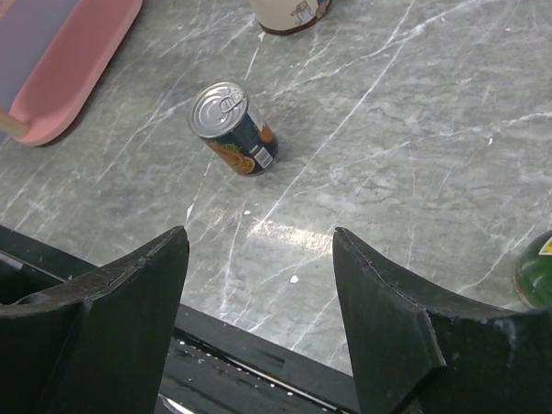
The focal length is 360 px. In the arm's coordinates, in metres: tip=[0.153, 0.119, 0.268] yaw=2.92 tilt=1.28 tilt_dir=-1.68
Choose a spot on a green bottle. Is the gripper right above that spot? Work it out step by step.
Green bottle: at (535, 274)
Going straight down, the gripper lands at: (358, 298)
Gap right in the image ≈ 0.148 m
Gap up in the image ≈ 0.007 m
Image right, in the arm's axes = (cos(yaw), sin(yaw)) = (cos(2.92), sin(2.92)) = (-0.976, 0.220)
Image up, in the arm's axes = (-sin(yaw), cos(yaw)) = (-0.220, -0.976)
Move = gap right × image right + gap up × image up = 0.148 × (-0.976, 0.220) + 0.007 × (-0.220, -0.976) = (-0.146, 0.026) m
Target = tip + move = (0.153, 0.119) + (-0.146, 0.026) = (0.007, 0.145) m
Distance to move = √((-0.146)² + 0.026²) = 0.148 m
Lined up (within 0.02 m)? 0.148 ≥ 0.02, so no
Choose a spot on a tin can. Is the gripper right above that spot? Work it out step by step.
Tin can: at (224, 118)
Going straight down, the gripper lands at: (358, 298)
Gap right in the image ≈ -0.112 m
Gap up in the image ≈ 0.182 m
Image right, in the arm's axes = (cos(yaw), sin(yaw)) = (cos(2.92), sin(2.92)) = (-0.976, 0.220)
Image up, in the arm's axes = (-sin(yaw), cos(yaw)) = (-0.220, -0.976)
Move = gap right × image right + gap up × image up = -0.112 × (-0.976, 0.220) + 0.182 × (-0.220, -0.976) = (0.069, -0.202) m
Target = tip + move = (0.153, 0.119) + (0.069, -0.202) = (0.222, -0.083) m
Distance to move = √(0.069² + (-0.202)²) = 0.213 m
Lined up (within 0.02 m)? 0.213 ≥ 0.02, so no
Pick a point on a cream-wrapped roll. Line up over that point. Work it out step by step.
Cream-wrapped roll: at (287, 2)
Going straight down, the gripper lands at: (358, 298)
Gap right in the image ≈ -0.054 m
Gap up in the image ≈ 0.389 m
Image right, in the arm's axes = (cos(yaw), sin(yaw)) = (cos(2.92), sin(2.92)) = (-0.976, 0.220)
Image up, in the arm's axes = (-sin(yaw), cos(yaw)) = (-0.220, -0.976)
Move = gap right × image right + gap up × image up = -0.054 × (-0.976, 0.220) + 0.389 × (-0.220, -0.976) = (-0.033, -0.392) m
Target = tip + move = (0.153, 0.119) + (-0.033, -0.392) = (0.120, -0.273) m
Distance to move = √((-0.033)² + (-0.392)²) = 0.393 m
Lined up already (within 0.02 m)? 0.393 ≥ 0.02, so no
